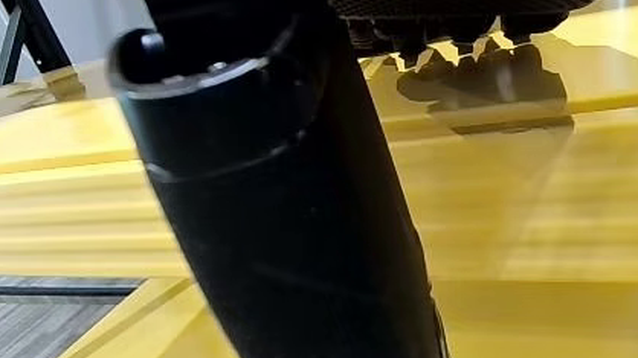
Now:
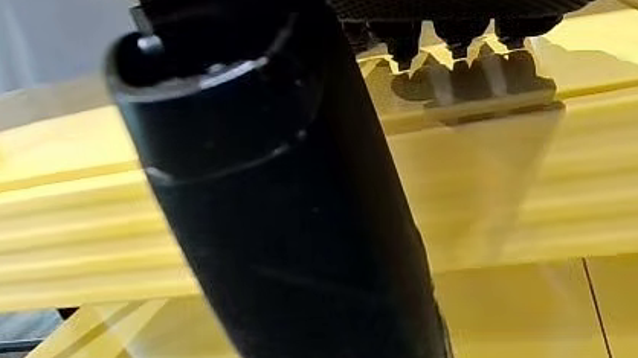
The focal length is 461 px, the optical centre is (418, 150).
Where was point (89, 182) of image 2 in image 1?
hidden
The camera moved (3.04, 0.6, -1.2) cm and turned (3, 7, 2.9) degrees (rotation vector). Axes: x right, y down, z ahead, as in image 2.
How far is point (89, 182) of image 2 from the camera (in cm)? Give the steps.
Same point in image 1: hidden, so can't triangulate
Depth by eye ≈ 14.9 cm
